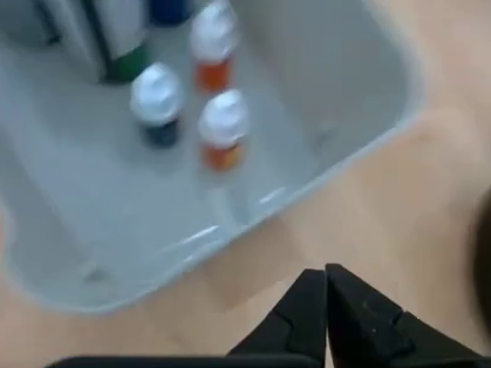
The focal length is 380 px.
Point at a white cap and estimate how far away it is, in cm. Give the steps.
Pixel: (224, 117)
Endpoints: (215, 98), (234, 145)
Size in the image = √((234 − 215)² + (145 − 98)²) = 51 px
Actual size ≈ 2.1 cm
Distance from the camera = focal length × actual size ÷ size in the image = 380 × 2.1 ÷ 51 = 15.6 cm
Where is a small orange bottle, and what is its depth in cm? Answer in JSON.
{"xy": [213, 36], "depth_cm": 16.7}
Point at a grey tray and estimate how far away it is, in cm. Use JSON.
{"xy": [120, 211], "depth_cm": 17.1}
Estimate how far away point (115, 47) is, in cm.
17.0
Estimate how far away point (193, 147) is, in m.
0.19
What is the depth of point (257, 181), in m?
0.19
